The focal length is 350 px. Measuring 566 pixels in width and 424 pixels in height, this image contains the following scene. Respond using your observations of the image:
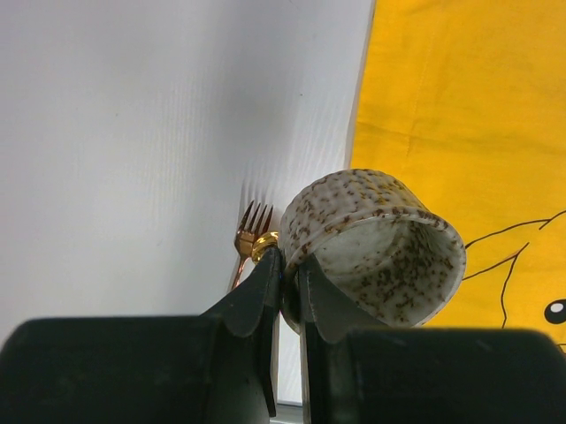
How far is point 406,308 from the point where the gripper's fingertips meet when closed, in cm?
5.6

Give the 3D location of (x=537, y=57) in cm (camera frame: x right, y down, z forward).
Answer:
(18.0, -11.2, 24.7)

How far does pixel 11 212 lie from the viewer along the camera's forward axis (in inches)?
11.22

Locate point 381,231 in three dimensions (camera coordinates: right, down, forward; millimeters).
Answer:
(43, 9, 158)

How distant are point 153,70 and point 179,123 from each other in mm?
41

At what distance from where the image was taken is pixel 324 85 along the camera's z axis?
0.828ft

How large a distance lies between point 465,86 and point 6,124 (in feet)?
1.137

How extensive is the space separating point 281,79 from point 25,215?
0.240 m

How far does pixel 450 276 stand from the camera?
5.30 inches

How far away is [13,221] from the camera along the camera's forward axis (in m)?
0.288

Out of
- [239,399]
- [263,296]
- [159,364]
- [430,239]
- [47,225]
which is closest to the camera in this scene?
[159,364]

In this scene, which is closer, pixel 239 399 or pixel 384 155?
pixel 239 399

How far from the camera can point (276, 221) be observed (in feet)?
0.950

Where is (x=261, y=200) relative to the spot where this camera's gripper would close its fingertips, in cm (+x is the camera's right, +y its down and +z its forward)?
(-2.2, -2.9, 13.4)

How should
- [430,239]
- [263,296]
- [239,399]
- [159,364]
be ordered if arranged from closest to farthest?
[159,364] < [239,399] < [263,296] < [430,239]

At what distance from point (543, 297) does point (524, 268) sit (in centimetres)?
4.0

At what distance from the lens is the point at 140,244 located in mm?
296

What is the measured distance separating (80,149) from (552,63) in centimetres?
35.9

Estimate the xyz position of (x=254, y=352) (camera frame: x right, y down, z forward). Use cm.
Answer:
(-0.6, 2.5, 6.2)

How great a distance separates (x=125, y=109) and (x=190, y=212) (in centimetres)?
9.3

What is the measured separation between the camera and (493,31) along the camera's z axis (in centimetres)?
24.0

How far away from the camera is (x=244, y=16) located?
23.6 cm

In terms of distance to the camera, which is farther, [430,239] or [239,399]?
[430,239]

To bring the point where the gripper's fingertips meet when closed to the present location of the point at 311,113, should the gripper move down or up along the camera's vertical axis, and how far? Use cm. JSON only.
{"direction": "up", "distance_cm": 9.4}

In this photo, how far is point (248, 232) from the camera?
0.956 ft

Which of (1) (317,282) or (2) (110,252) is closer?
(1) (317,282)

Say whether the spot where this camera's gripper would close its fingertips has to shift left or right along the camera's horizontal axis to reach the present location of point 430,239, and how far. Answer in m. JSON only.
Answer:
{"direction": "right", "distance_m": 0.057}
